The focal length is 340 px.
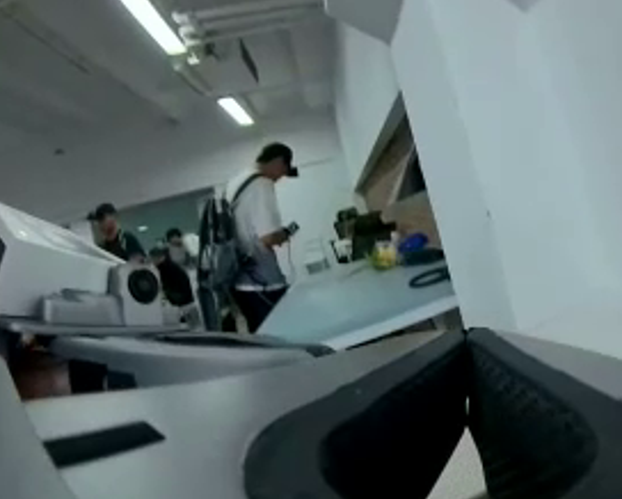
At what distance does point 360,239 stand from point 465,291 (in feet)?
6.98

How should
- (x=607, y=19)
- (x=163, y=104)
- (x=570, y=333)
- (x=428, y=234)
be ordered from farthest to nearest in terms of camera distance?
(x=163, y=104)
(x=428, y=234)
(x=570, y=333)
(x=607, y=19)

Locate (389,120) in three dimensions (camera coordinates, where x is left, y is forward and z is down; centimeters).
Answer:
(-35.0, 158.0, -61.7)

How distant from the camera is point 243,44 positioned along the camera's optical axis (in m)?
3.35

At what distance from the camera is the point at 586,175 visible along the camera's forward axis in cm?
44.9

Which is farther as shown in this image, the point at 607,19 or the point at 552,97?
the point at 552,97

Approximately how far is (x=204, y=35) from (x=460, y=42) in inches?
116.89

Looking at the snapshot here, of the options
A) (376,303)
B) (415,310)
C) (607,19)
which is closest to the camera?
(607,19)

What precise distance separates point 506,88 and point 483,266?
1.121 feet

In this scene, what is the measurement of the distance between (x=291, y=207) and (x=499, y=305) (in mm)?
5309

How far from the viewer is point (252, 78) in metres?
3.92

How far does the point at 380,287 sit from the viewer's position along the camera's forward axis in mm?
1278

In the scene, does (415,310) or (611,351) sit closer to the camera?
(611,351)

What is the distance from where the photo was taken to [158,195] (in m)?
6.31

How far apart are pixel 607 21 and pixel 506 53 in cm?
20.0

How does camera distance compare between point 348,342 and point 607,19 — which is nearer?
point 607,19

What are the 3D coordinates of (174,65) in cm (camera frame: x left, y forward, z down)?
(145.7, 331.3, -168.5)

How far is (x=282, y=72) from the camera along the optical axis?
433.3cm

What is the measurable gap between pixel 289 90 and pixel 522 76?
190.29 inches

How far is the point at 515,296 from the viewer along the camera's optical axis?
0.52 metres

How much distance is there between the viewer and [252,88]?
164.52 inches

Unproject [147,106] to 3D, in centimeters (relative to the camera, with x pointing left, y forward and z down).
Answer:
(265.7, 537.4, -202.1)

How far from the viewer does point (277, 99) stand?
204.71 inches
